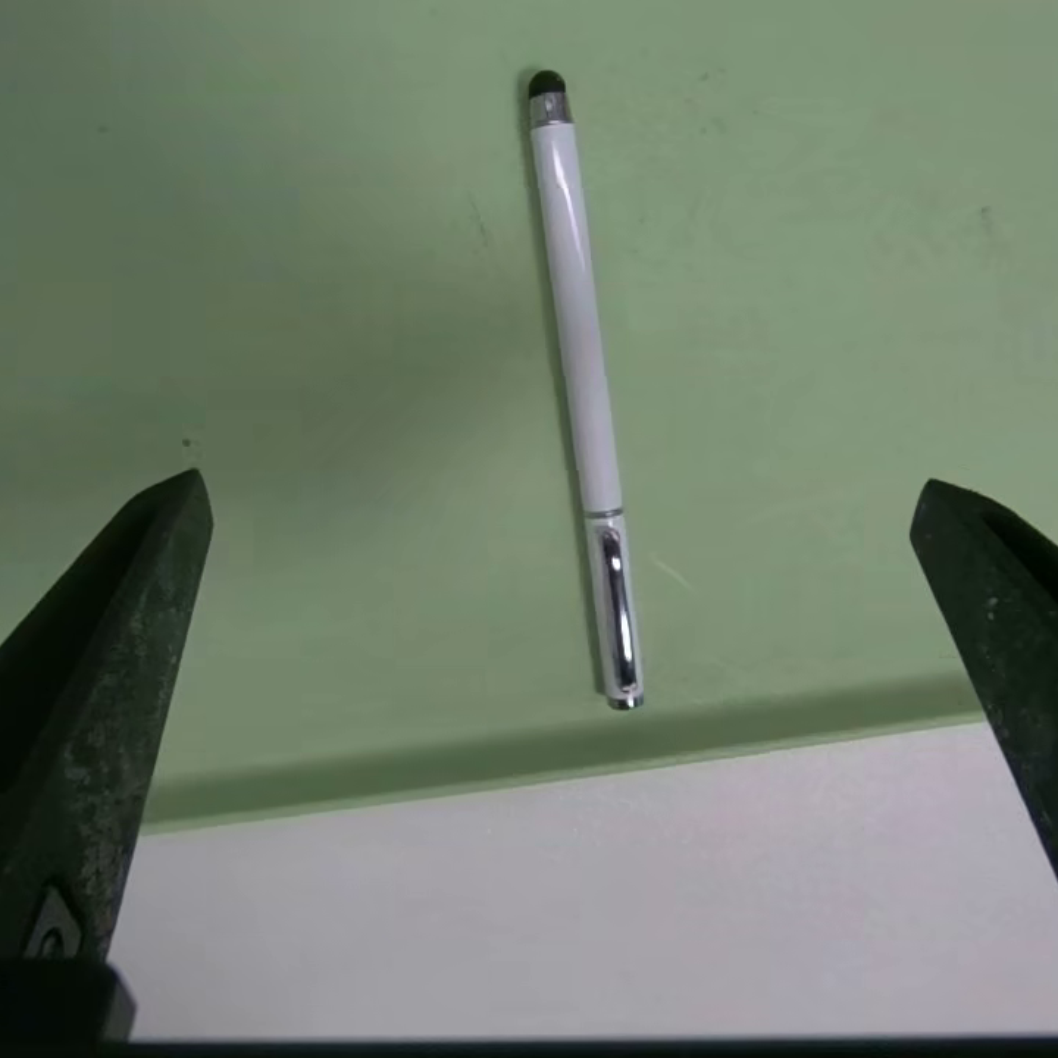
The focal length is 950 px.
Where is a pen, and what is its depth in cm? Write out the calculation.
Pixel: (588, 397)
Edges: (544, 71), (626, 709)
Size in pixels = √((626 − 544)² + (709 − 71)²) = 643 px
Actual size ≈ 13.9 cm
Distance from the camera = focal length × actual size / size in pixels = 950 × 13.9 / 643 = 20.5 cm
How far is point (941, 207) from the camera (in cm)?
20.7
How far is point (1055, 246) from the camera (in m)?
0.211
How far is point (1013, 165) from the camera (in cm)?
20.6
